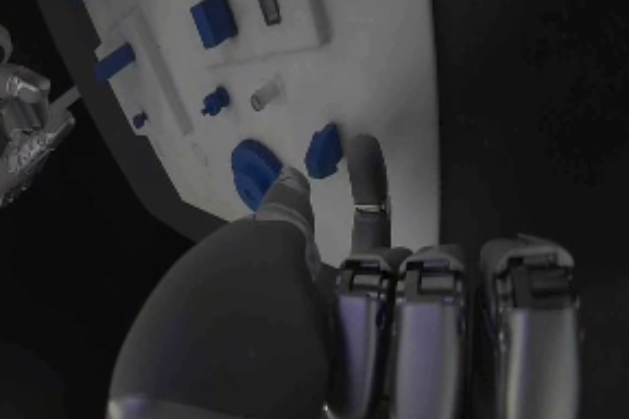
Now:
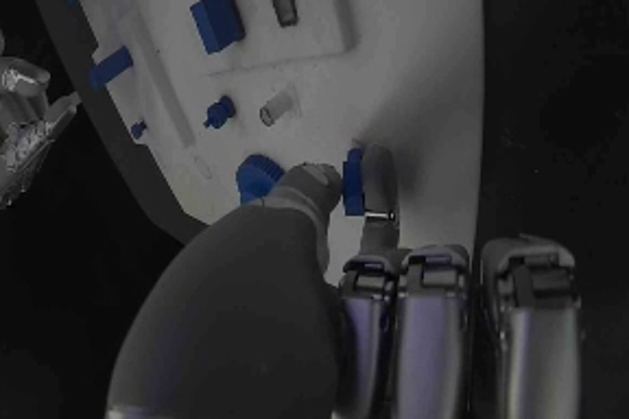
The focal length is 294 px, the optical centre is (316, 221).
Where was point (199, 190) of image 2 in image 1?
[196, 177]
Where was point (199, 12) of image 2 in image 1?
[198, 12]
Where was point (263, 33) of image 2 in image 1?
[252, 31]
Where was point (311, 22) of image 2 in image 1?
[292, 22]
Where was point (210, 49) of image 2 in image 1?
[207, 44]
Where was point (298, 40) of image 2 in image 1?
[282, 36]
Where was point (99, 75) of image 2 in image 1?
[102, 70]
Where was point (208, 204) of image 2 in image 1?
[205, 188]
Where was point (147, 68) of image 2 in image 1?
[149, 63]
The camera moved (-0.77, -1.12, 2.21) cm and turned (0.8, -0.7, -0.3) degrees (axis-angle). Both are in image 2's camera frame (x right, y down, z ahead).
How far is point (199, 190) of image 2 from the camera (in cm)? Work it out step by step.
Match in image 1: (196, 177)
Lens distortion: too large to triangulate
Estimated depth ≈ 31.9 cm
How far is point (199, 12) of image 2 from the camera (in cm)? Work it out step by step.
Match in image 1: (198, 12)
Lens distortion: too large to triangulate
Estimated depth ≈ 11.7 cm
